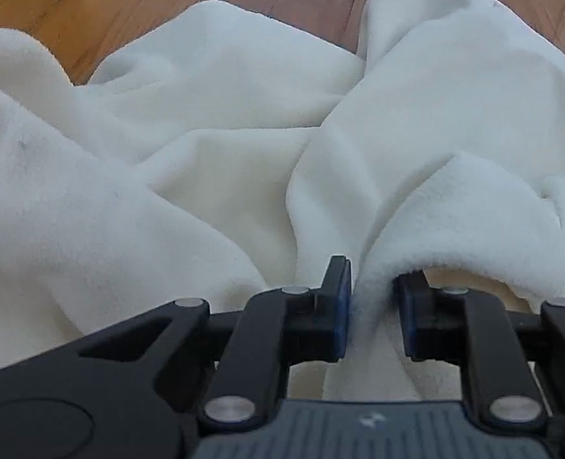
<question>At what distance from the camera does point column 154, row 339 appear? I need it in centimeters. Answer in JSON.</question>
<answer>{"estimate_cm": 9.4}</answer>
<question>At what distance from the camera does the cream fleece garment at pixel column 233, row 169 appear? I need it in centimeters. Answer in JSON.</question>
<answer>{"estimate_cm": 25.6}</answer>
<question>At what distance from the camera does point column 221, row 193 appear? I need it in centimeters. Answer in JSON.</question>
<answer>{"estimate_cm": 25.3}</answer>
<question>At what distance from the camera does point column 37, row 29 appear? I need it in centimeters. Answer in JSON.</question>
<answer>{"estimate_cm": 34.3}</answer>
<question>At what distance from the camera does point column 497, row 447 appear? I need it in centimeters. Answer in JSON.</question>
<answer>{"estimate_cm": 5.5}</answer>
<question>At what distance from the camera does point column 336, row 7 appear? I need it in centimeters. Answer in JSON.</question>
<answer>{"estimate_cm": 39.6}</answer>
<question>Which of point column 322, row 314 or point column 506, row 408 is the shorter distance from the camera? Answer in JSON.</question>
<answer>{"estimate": "point column 506, row 408"}</answer>
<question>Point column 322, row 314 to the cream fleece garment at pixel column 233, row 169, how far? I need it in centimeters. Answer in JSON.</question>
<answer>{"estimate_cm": 15.8}</answer>
